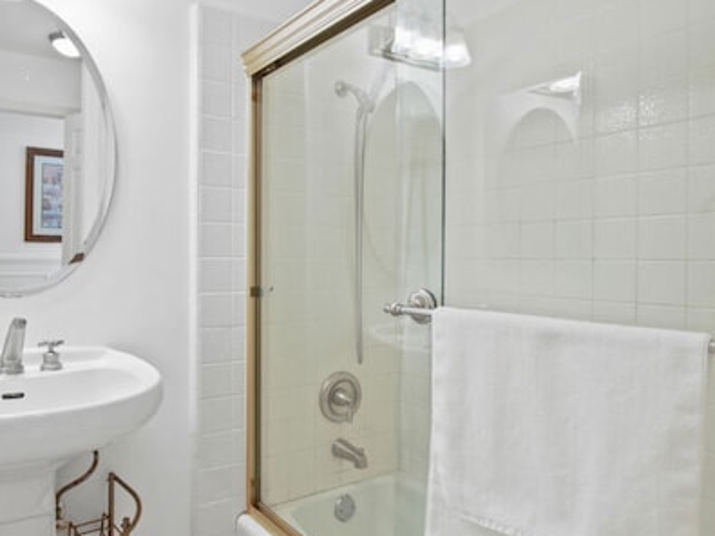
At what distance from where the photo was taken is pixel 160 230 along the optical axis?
1.69 m

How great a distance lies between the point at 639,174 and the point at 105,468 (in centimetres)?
156

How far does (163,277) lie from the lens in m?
1.69

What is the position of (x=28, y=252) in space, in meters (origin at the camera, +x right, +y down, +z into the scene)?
(-0.89, -0.04, 1.48)

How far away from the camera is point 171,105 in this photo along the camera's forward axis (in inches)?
66.8

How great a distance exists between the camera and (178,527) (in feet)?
5.68

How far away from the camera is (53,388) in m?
1.37

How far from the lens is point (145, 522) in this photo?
1.67 meters

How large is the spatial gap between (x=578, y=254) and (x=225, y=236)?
0.99 meters

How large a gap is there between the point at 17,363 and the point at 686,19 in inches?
68.2

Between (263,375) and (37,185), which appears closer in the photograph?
(37,185)

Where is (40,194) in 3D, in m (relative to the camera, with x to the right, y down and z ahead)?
(-0.87, -0.20, 1.50)

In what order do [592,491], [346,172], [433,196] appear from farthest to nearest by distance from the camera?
1. [346,172]
2. [433,196]
3. [592,491]

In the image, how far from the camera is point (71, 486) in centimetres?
148

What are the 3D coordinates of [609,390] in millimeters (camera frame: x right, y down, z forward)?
(395, 195, 1005)

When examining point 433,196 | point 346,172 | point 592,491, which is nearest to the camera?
point 592,491

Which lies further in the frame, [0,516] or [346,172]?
[346,172]

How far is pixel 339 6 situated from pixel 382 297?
75 centimetres

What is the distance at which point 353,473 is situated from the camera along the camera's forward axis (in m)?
1.69

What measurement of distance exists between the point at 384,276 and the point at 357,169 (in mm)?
324

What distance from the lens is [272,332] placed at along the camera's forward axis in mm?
1819

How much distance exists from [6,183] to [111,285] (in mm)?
389
